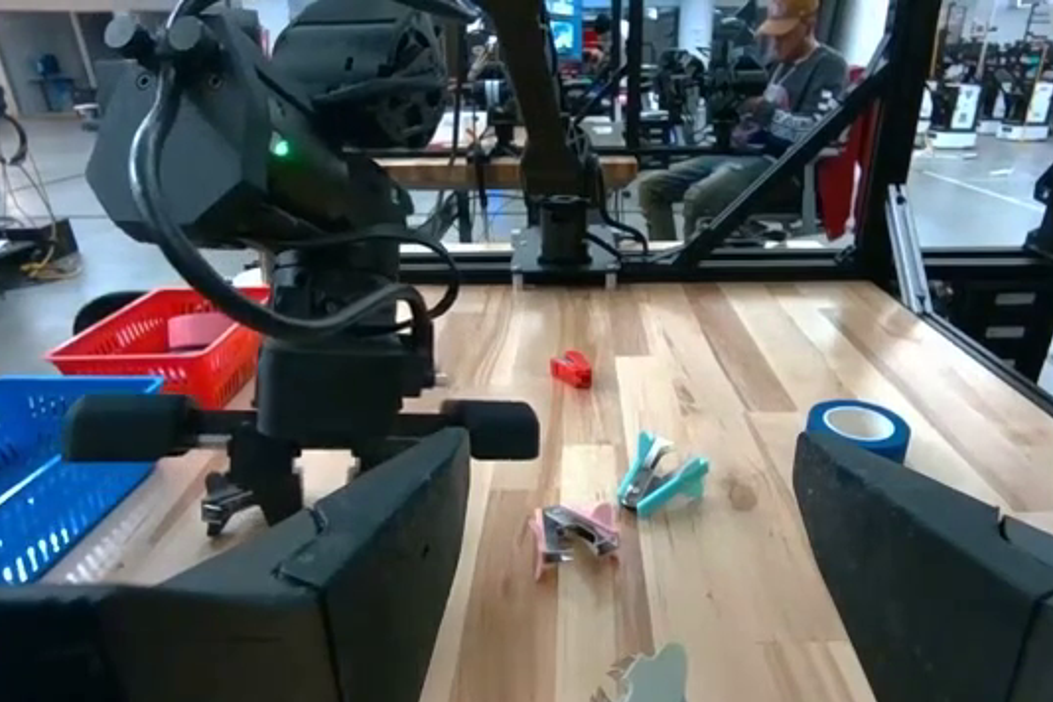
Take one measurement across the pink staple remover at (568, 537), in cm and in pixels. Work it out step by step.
Actual size ≈ 4.2 cm
Endpoints: (536, 544), (614, 528)
Apparent size = √((614 - 536)² + (544 - 528)²) = 80 px
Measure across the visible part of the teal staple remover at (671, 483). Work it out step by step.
Actual size ≈ 4.6 cm
Endpoints: (629, 468), (700, 495)
Apparent size = √((700 - 629)² + (495 - 468)²) = 76 px
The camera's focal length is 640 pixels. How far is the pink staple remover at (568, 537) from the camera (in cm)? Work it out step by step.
Depth = focal length × actual size / apparent size = 640 × 4.2 / 80 = 33.6 cm
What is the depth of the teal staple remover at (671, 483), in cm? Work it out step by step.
Depth = focal length × actual size / apparent size = 640 × 4.6 / 76 = 38.7 cm
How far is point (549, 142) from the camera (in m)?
0.65
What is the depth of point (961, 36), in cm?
384.4
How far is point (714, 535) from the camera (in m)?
0.36
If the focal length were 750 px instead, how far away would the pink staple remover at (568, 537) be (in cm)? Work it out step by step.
Depth = focal length × actual size / apparent size = 750 × 4.2 / 80 = 39.4 cm
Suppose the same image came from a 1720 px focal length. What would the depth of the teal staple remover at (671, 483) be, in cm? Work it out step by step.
Depth = focal length × actual size / apparent size = 1720 × 4.6 / 76 = 104.1 cm
